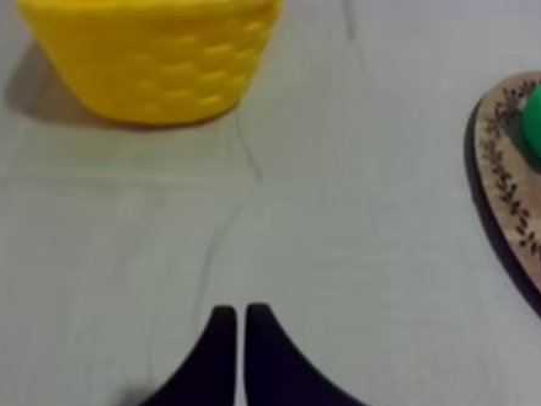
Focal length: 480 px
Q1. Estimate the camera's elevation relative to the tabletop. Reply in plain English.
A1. The camera is 0.256 m above the tabletop.

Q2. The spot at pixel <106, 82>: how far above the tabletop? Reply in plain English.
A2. The spot at pixel <106, 82> is 0.052 m above the tabletop.

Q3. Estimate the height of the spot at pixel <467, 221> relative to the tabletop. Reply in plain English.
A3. Relative to the tabletop, the height of the spot at pixel <467, 221> is 0.000 m.

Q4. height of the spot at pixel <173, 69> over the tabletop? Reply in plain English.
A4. The spot at pixel <173, 69> is 0.064 m above the tabletop.

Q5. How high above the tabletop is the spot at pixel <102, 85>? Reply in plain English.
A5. Relative to the tabletop, the height of the spot at pixel <102, 85> is 0.049 m.

